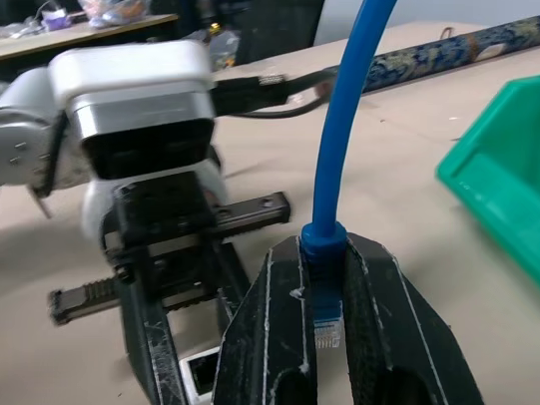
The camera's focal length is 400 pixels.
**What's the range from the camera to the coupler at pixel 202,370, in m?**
roughly 0.144 metres

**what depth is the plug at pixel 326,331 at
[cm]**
roughly 9.9 centimetres

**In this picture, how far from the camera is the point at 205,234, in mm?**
roughly 153 millimetres

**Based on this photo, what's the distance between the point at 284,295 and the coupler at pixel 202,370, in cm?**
roughly 9.1 centimetres

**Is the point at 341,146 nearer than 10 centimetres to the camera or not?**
yep

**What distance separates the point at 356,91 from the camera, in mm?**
roughly 72 millimetres

